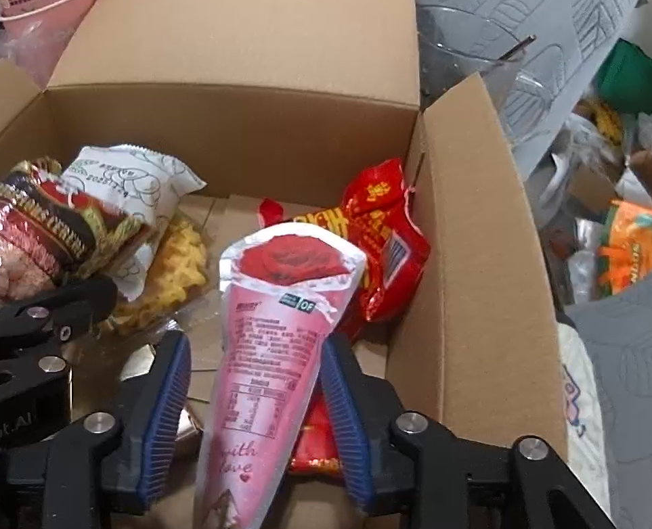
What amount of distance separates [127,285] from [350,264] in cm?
10.1

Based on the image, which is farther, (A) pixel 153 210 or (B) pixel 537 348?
(A) pixel 153 210

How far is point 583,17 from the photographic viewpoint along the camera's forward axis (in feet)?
0.91

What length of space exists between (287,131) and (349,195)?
50 mm

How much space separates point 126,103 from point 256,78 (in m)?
0.08

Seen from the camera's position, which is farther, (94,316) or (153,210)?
(153,210)

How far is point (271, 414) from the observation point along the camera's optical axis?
15.2 cm

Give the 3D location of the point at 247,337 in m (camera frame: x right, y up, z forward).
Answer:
(-0.033, -0.031, 0.175)

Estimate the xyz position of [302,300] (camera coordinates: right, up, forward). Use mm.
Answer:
(-10, -16, 183)

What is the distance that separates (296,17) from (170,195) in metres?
0.13

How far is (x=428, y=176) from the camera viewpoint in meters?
0.18

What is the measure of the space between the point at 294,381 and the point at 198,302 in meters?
0.08

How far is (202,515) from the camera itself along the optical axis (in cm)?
13.0

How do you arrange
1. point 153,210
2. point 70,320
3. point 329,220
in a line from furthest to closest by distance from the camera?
1. point 329,220
2. point 153,210
3. point 70,320

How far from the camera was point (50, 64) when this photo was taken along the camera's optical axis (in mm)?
211

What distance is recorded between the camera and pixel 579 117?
58.96 inches

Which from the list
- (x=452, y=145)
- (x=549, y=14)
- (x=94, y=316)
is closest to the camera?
(x=94, y=316)

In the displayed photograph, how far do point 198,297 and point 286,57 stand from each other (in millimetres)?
138

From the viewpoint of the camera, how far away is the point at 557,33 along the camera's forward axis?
1.041 ft

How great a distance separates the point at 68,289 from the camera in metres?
0.12

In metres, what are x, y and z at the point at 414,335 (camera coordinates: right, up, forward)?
(0.036, -0.029, 0.165)

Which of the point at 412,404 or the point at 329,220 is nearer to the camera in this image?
the point at 412,404

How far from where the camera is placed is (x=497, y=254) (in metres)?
0.11
